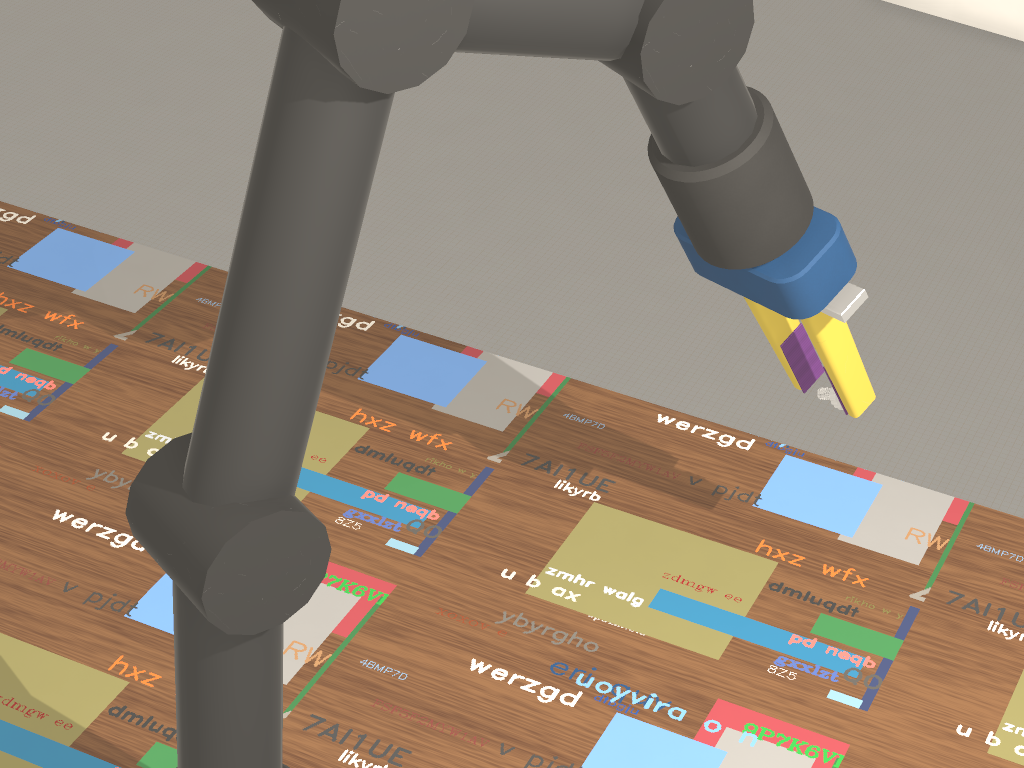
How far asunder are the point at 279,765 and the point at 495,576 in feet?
0.796

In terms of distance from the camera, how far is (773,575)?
1.191m

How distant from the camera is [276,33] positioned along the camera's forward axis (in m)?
3.684

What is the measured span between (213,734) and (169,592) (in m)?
0.230

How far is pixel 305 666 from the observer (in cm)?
111.0

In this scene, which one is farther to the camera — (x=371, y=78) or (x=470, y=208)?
(x=470, y=208)

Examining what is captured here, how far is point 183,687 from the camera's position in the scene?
92.4 centimetres

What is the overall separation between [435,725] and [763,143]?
1.066ft

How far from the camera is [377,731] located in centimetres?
107.5

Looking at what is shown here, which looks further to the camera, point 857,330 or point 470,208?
point 470,208

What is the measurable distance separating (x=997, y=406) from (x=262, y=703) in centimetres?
211.7

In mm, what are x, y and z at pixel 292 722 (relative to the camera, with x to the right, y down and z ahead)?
(-103, 159, 1077)

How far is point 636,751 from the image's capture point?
1075 millimetres

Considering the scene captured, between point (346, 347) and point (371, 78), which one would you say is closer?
point (371, 78)

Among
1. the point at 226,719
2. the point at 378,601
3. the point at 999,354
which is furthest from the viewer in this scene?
the point at 999,354

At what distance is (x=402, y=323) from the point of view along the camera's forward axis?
299.2 cm

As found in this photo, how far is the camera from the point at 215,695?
916mm

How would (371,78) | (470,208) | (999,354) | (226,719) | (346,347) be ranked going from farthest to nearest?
(470,208)
(999,354)
(346,347)
(226,719)
(371,78)

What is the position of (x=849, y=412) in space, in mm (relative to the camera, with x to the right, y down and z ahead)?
(158, 13, 1073)

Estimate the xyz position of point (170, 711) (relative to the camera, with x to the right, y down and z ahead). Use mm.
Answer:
(-161, 154, 1078)

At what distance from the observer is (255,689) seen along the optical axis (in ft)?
3.017

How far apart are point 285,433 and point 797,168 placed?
0.264m

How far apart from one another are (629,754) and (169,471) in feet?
0.978
